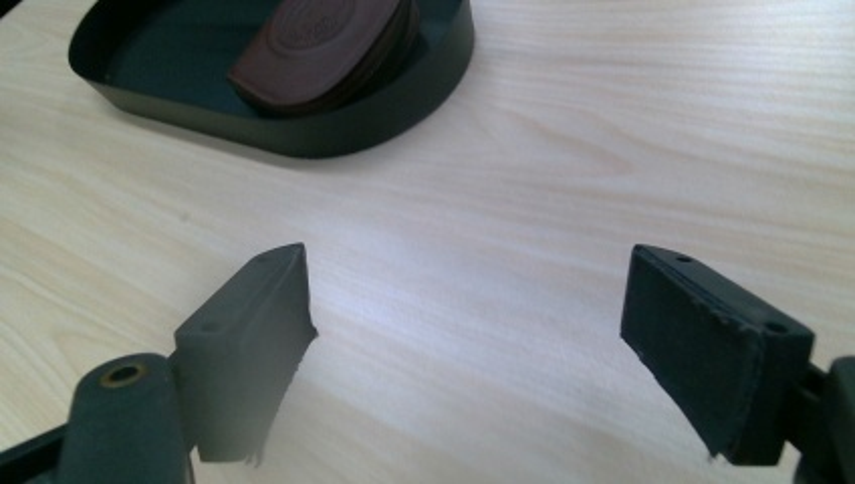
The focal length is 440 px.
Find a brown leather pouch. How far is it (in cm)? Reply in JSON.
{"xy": [331, 45], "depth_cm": 22.5}
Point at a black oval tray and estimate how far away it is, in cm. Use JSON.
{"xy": [156, 49], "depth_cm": 32.9}
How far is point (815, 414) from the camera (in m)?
0.06
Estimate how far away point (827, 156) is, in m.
0.17
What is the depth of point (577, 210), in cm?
18.1
